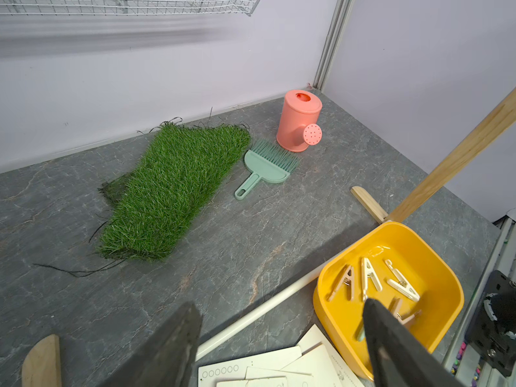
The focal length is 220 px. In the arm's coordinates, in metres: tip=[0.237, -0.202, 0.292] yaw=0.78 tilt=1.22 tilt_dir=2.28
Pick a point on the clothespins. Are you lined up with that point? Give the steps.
Clothespins: pixel (371, 273)
Spot straight below the gripper: (240, 374)
Offset right in the image ≈ 0.229 m
Offset up in the image ≈ 0.141 m
Image right, in the arm's axes = (cos(yaw), sin(yaw)) = (cos(0.78), sin(0.78)) = (0.711, 0.703)
Image up, in the arm's axes = (-sin(yaw), cos(yaw)) = (-0.703, 0.711)
Move = offset right * image right + offset up * image up = 0.229 * (0.711, 0.703) + 0.141 * (-0.703, 0.711) = (0.064, 0.261) m
Goal = tip + move = (0.237, -0.202) + (0.064, 0.261) = (0.301, 0.059) m
Distance to move = sqrt(0.064^2 + 0.261^2) = 0.269 m
Lined up (within 0.02 m)? 0.269 >= 0.02, so no
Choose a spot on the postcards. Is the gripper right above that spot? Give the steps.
Postcards: pixel (249, 367)
Spot straight below the gripper: (240, 374)
Offset right in the image ≈ 0.011 m
Offset up in the image ≈ 0.007 m
Image right, in the arm's axes = (cos(yaw), sin(yaw)) = (cos(0.78), sin(0.78)) = (0.711, 0.703)
Image up, in the arm's axes = (-sin(yaw), cos(yaw)) = (-0.703, 0.711)
Move = offset right * image right + offset up * image up = 0.011 * (0.711, 0.703) + 0.007 * (-0.703, 0.711) = (0.003, 0.013) m
Goal = tip + move = (0.237, -0.202) + (0.003, 0.013) = (0.240, -0.189) m
Distance to move = sqrt(0.003^2 + 0.013^2) = 0.013 m
Lined up (within 0.02 m)? 0.013 < 0.02, so yes
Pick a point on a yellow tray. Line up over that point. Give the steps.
Yellow tray: pixel (448, 287)
Spot straight below the gripper: (240, 374)
Offset right in the image ≈ 0.346 m
Offset up in the image ≈ 0.111 m
Image right, in the arm's axes = (cos(yaw), sin(yaw)) = (cos(0.78), sin(0.78)) = (0.711, 0.703)
Image up, in the arm's axes = (-sin(yaw), cos(yaw)) = (-0.703, 0.711)
Move = offset right * image right + offset up * image up = 0.346 * (0.711, 0.703) + 0.111 * (-0.703, 0.711) = (0.168, 0.322) m
Goal = tip + move = (0.237, -0.202) + (0.168, 0.322) = (0.405, 0.120) m
Distance to move = sqrt(0.168^2 + 0.322^2) = 0.363 m
Lined up already (within 0.02 m)? 0.363 >= 0.02, so no
